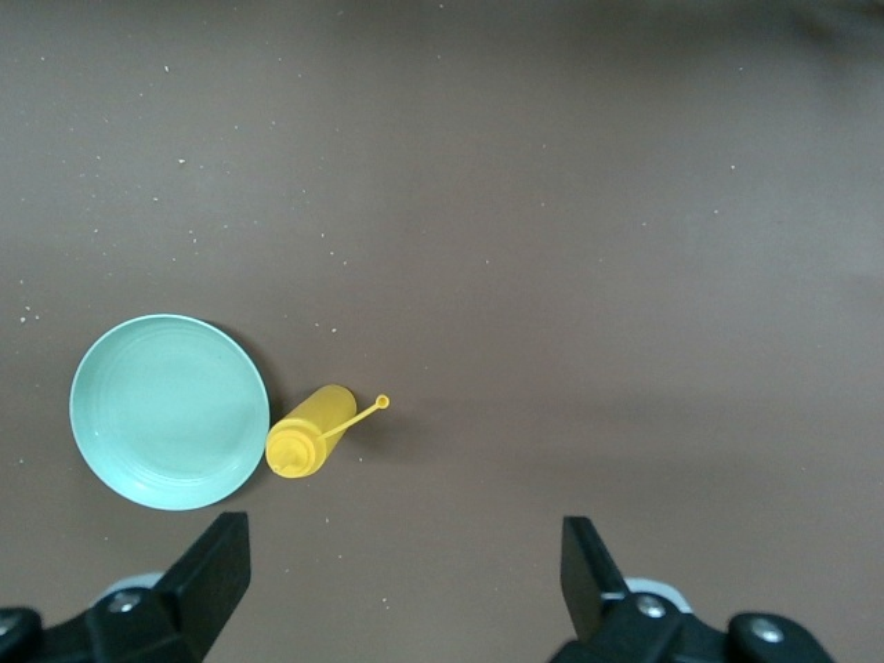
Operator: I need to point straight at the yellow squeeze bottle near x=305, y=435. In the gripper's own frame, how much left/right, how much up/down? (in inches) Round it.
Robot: 4 in left and 2 in down
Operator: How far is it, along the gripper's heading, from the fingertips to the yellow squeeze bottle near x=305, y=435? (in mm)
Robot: about 236 mm
